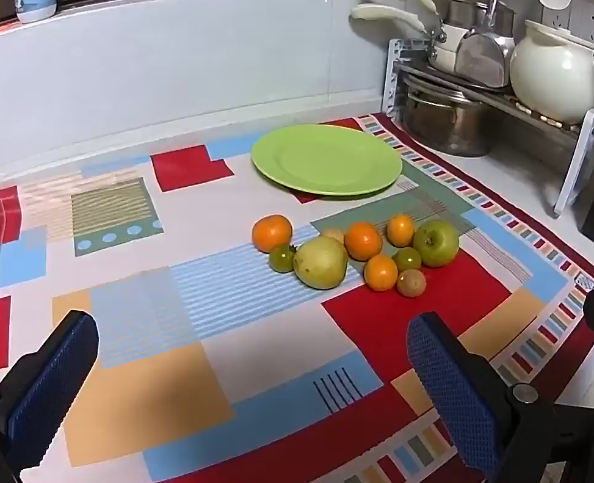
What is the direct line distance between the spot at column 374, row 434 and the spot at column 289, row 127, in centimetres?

Approx. 49.0 centimetres.

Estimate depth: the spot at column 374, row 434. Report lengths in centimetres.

Approx. 24.2 centimetres.

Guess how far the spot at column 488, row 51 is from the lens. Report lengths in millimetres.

Approx. 472 millimetres.

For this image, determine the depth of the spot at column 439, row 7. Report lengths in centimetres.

Approx. 53.3 centimetres.

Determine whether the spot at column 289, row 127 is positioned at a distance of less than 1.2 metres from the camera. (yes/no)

Yes.

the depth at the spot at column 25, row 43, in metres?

Approx. 0.334 metres.

